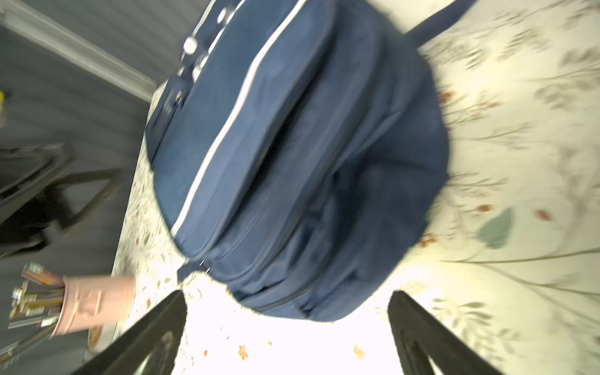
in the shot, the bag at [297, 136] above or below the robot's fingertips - above
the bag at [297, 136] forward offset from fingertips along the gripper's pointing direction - 88 millimetres
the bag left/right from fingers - 7 millimetres right
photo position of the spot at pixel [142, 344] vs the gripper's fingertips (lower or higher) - lower
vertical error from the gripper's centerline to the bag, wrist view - 47 millimetres up
